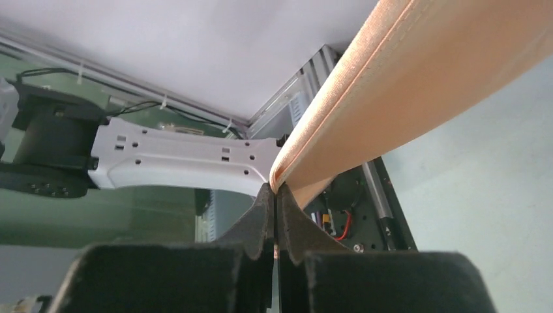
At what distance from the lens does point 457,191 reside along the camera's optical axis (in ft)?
1.03

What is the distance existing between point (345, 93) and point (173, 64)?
0.53 meters

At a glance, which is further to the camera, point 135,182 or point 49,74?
point 49,74

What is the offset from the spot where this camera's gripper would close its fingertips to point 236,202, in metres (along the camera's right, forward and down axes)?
(-0.103, 0.541, 0.095)

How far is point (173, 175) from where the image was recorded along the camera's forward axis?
0.928ft

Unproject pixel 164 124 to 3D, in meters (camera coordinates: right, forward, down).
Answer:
(-0.269, 0.655, -0.074)

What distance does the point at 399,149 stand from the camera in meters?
0.38

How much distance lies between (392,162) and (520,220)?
151 mm

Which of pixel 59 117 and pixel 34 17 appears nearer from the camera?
pixel 59 117

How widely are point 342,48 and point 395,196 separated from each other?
0.36 metres

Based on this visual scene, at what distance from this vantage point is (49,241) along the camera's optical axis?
112.0 centimetres

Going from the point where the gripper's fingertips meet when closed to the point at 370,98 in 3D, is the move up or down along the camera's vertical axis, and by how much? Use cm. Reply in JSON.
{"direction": "up", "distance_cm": 4.3}

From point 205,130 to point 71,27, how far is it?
32.4 centimetres

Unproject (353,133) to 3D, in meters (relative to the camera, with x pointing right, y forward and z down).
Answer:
(0.037, 0.138, -0.011)

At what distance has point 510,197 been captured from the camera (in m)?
0.28

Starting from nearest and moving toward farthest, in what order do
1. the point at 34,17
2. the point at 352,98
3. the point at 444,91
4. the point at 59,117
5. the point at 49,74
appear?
the point at 352,98 → the point at 444,91 → the point at 59,117 → the point at 34,17 → the point at 49,74

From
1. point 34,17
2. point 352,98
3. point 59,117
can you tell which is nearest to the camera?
point 352,98

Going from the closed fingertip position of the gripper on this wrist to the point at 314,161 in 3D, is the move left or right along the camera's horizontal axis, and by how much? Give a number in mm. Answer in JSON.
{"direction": "right", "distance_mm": 19}

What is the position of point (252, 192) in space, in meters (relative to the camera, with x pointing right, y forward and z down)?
(-0.029, 0.314, 0.040)

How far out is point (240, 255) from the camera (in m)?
0.03

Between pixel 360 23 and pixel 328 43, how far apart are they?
71mm

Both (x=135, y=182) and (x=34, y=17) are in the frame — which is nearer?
(x=135, y=182)

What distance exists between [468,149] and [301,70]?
386 mm

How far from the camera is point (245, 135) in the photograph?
72.3cm

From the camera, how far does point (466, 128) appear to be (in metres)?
0.32

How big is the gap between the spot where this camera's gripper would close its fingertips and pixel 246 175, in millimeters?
152

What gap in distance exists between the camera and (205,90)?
0.63 m
